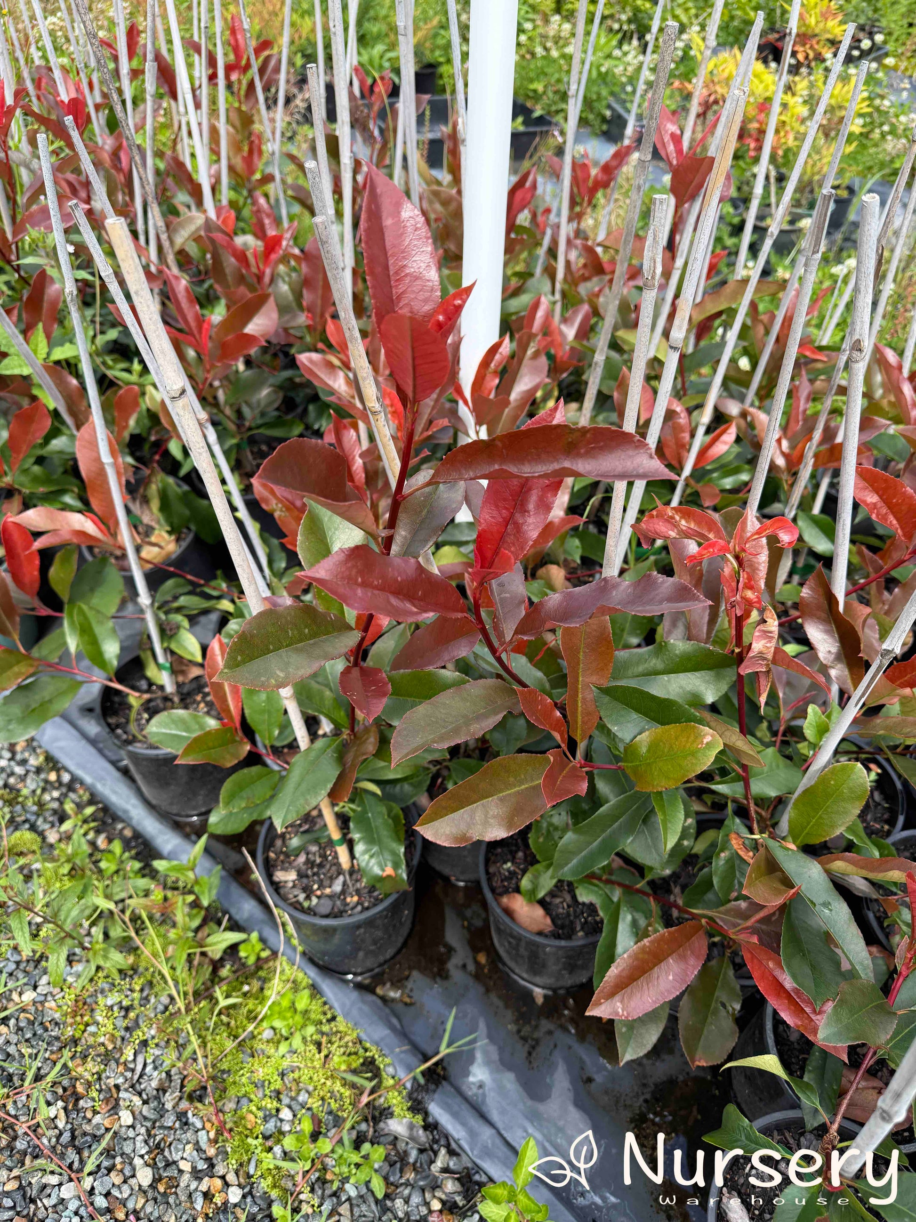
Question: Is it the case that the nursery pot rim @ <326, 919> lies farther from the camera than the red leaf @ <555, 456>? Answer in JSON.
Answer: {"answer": true}

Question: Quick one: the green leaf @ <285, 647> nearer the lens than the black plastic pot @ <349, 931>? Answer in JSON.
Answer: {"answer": true}

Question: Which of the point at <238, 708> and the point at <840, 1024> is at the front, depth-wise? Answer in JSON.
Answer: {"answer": "point at <840, 1024>"}

